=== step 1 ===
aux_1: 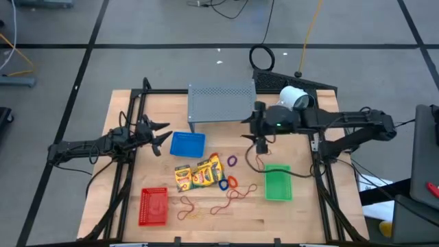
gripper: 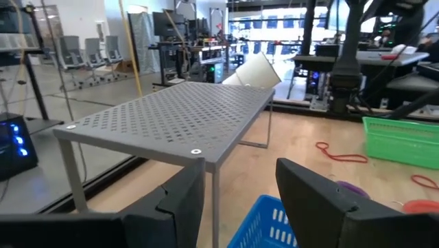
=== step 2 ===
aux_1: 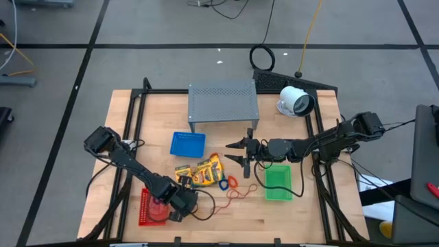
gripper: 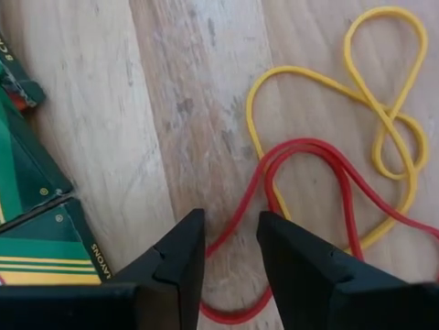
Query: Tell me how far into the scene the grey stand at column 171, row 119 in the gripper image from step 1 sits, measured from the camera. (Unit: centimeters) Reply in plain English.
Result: Along the camera's viewing axis, the grey stand at column 171, row 119 in the gripper image from step 1 is 29.2 centimetres out.
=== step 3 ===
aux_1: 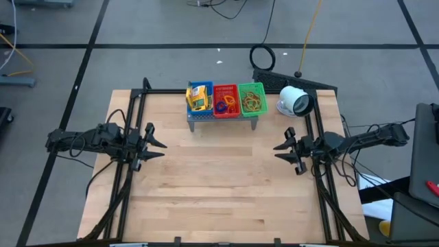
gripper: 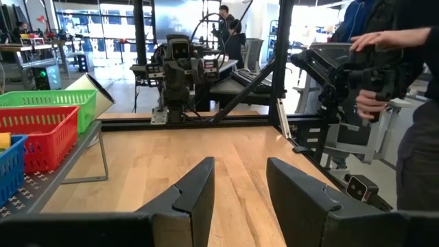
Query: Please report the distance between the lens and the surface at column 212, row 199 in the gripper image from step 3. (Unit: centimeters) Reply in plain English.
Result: The range from the camera to the surface at column 212, row 199 in the gripper image from step 3 is 9.3 centimetres.
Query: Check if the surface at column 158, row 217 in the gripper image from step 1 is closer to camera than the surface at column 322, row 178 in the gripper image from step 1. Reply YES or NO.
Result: YES
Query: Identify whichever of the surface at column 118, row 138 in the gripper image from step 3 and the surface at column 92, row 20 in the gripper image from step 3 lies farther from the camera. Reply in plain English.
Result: Of the surface at column 118, row 138 in the gripper image from step 3 and the surface at column 92, row 20 in the gripper image from step 3, the one sitting further away is the surface at column 92, row 20 in the gripper image from step 3.
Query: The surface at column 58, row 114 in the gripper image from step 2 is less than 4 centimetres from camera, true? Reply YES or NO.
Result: NO
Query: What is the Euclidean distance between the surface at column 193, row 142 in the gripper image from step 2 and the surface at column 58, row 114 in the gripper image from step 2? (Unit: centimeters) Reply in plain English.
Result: As the crow flies, the surface at column 193, row 142 in the gripper image from step 2 to the surface at column 58, row 114 in the gripper image from step 2 is 4.8 centimetres.
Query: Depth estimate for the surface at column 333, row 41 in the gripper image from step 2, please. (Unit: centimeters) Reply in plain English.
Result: The z-distance from the camera to the surface at column 333, row 41 in the gripper image from step 2 is 10.2 centimetres.
